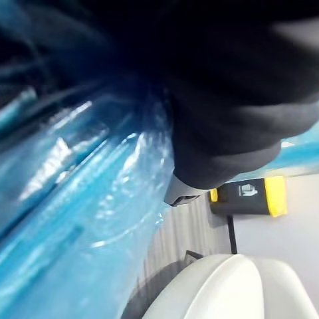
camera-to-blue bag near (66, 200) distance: 65 millimeters
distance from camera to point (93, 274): 81 millimeters
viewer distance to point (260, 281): 873 millimeters
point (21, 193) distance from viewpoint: 64 millimeters
